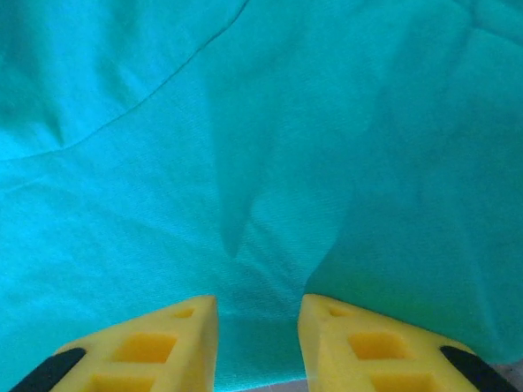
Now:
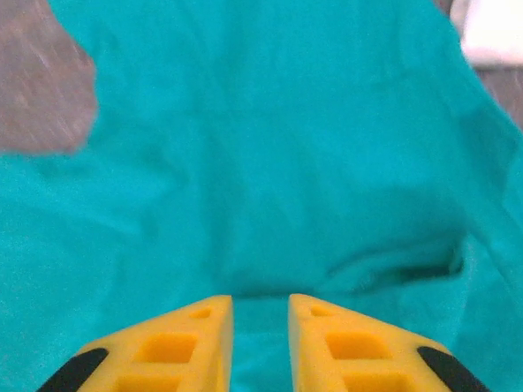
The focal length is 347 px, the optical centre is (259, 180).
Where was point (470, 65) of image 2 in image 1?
out of view
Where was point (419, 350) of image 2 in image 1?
on the gripper
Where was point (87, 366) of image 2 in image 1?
on the gripper
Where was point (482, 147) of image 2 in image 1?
out of view
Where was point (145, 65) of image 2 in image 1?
out of view
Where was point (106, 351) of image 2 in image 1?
on the gripper
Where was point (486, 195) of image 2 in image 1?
out of view
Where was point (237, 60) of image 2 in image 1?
out of view
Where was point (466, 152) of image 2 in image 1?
out of view
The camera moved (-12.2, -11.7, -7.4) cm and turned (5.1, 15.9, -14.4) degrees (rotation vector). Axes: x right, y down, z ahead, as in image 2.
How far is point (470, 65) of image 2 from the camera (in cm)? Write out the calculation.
Same point in image 1: out of view, so can't triangulate
Depth by eye ≈ 15.0 cm
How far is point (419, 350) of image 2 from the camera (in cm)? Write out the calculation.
Same point in image 1: it moves with the camera, so can't triangulate
Depth by eye ≈ 6.2 cm
